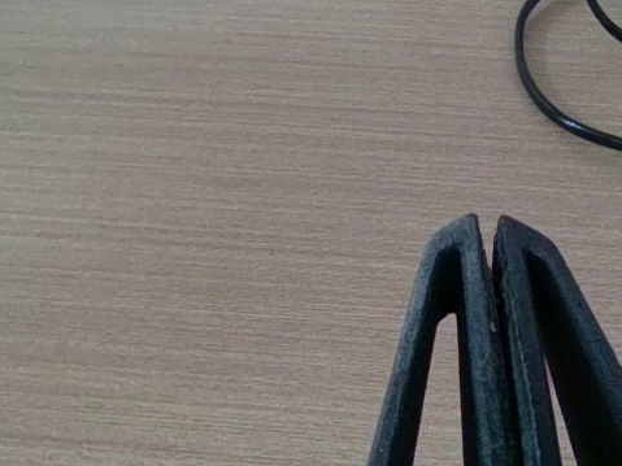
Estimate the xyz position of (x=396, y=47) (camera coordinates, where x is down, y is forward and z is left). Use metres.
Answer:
(-0.072, 0.332, -0.034)

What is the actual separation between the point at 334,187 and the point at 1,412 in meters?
0.119

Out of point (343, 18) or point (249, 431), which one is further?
point (343, 18)

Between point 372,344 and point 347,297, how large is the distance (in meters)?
0.018

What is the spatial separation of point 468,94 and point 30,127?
0.156 meters

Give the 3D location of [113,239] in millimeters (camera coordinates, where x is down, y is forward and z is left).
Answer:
(2, 269, 60)

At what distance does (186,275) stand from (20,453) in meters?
0.067

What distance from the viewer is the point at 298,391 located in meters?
0.223

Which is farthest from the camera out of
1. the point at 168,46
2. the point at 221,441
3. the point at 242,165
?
the point at 168,46

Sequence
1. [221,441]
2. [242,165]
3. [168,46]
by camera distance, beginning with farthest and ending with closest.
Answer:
[168,46], [242,165], [221,441]

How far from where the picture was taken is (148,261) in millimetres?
260

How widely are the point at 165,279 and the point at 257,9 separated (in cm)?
14.8

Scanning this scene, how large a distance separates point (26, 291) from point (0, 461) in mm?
56

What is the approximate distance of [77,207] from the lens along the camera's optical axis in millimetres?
280

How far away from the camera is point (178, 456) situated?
0.696 ft

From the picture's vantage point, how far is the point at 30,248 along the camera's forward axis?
0.881 feet

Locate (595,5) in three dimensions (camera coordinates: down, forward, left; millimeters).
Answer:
(-90, 328, -113)

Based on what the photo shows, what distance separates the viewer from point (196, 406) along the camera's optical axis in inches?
8.73

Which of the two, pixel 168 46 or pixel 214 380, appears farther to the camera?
pixel 168 46

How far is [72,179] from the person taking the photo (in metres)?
0.291

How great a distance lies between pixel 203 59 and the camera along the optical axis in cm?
33.4

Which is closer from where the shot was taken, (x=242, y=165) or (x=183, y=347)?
(x=183, y=347)

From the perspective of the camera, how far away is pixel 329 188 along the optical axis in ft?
0.913
